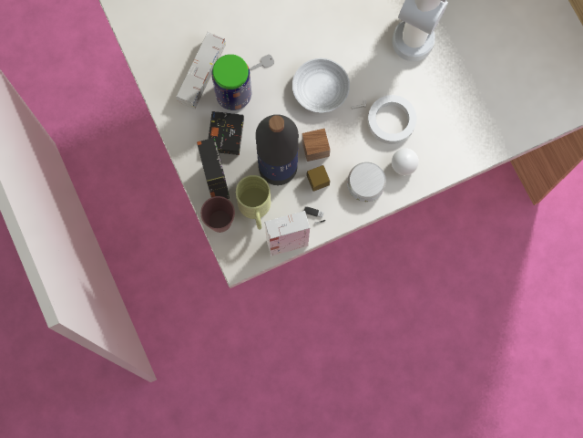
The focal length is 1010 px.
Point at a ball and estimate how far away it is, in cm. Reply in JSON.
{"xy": [404, 161], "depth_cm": 223.1}
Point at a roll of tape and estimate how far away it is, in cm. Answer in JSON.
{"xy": [401, 105], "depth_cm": 230.3}
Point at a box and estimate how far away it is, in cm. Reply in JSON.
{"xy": [200, 70], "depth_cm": 229.8}
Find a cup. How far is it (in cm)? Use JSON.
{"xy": [218, 213], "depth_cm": 225.9}
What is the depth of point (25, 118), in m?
2.722
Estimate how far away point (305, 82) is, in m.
2.329
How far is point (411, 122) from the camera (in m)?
2.288
